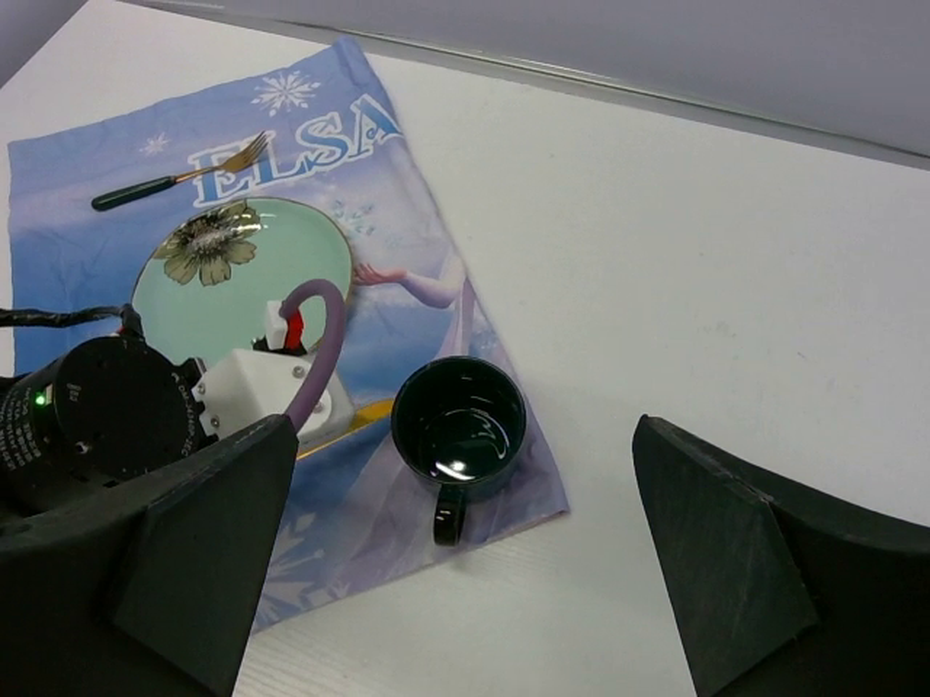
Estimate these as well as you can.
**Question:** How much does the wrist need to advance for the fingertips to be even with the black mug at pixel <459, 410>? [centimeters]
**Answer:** 17.2cm

